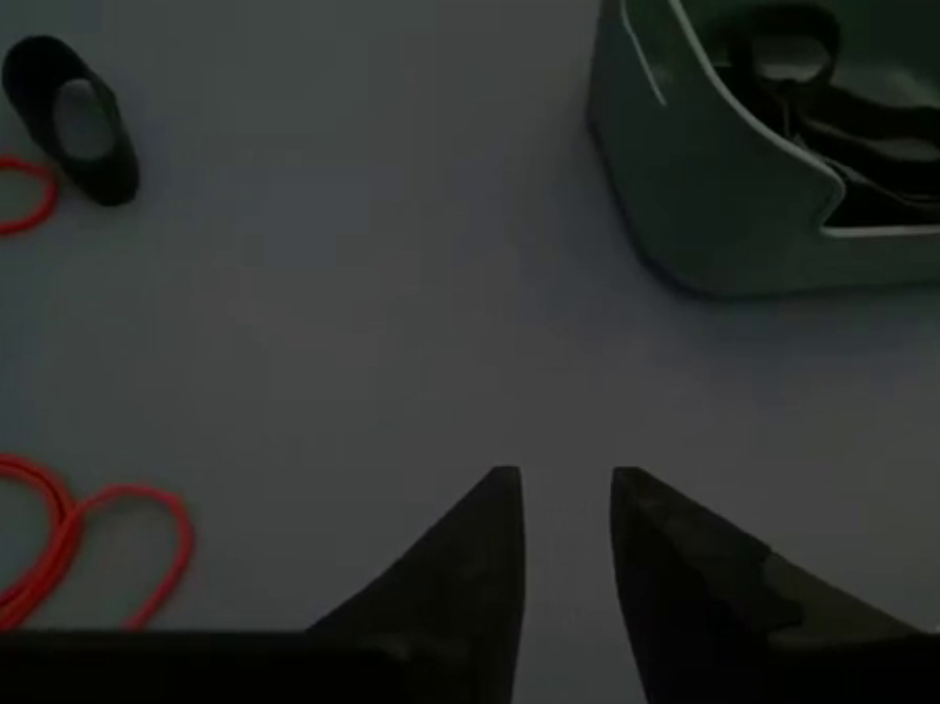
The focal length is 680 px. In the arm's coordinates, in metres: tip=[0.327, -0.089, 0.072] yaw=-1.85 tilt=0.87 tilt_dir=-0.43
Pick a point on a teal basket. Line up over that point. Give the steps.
Teal basket: at (732, 196)
Going straight down, the gripper lands at: (494, 592)
Error right in the picture ≈ 0.057 m
Error up in the picture ≈ 0.096 m
Picture right, in the arm's axes = (cos(yaw), sin(yaw)) = (cos(-1.85), sin(-1.85)) = (-0.276, -0.961)
Picture up, in the arm's axes = (-sin(yaw), cos(yaw)) = (0.961, -0.276)
Move = error right × picture right + error up × picture up = 0.057 × (-0.276, -0.961) + 0.096 × (0.961, -0.276) = (0.077, -0.081) m
Goal = tip + move = (0.327, -0.089) + (0.077, -0.081) = (0.404, -0.170) m
Length of the move = √(0.077² + (-0.081)²) = 0.112 m
Lined up already (within 0.02 m)? 0.112 ≥ 0.02, so no
